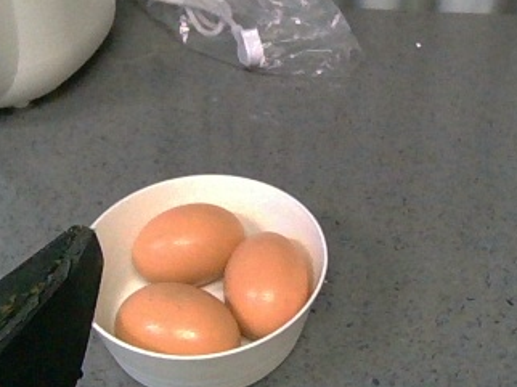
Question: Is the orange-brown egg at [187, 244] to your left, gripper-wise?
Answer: yes

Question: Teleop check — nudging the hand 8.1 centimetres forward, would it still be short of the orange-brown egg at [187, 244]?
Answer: yes

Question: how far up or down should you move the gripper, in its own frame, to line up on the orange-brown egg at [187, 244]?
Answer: 15.2 centimetres down

